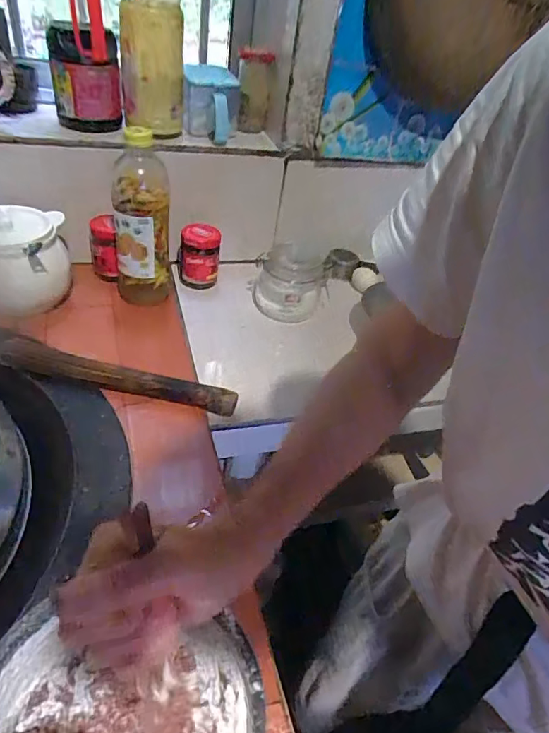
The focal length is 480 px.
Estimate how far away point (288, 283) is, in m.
0.78
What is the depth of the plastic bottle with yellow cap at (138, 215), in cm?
74.1
